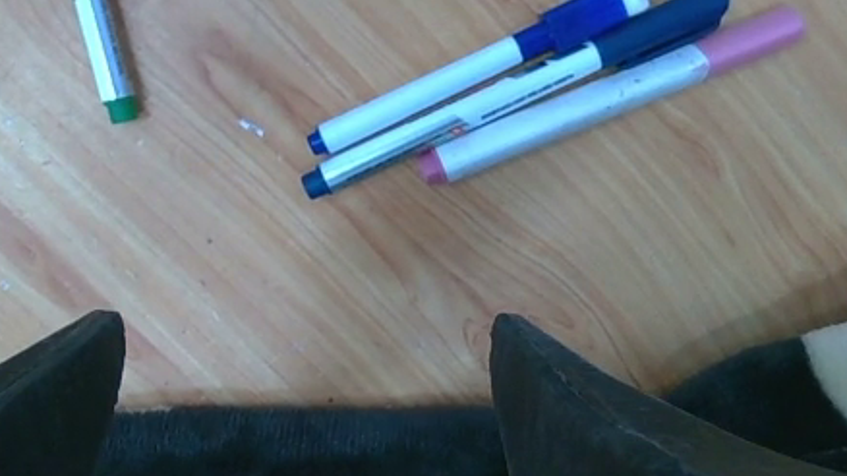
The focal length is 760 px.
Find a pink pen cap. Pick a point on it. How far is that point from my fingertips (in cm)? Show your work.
Where the fingertips would meet: pixel (303, 334), depth ≈ 14.9 cm
Pink pen cap: pixel (749, 41), depth ≈ 22.6 cm
Ahead = object depth - fingertip depth = 22.6 - 14.9 = 7.7 cm
Right of the fingertips ≈ 13.1 cm
Down from the fingertips ≈ -7.8 cm
Total distance = √(ahead² + right² + down²) = √(7.7² + 13.1² + (-7.8)²) = 17.1 cm
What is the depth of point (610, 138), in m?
0.244
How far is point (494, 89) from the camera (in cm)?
23.2
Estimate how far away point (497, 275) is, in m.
0.256
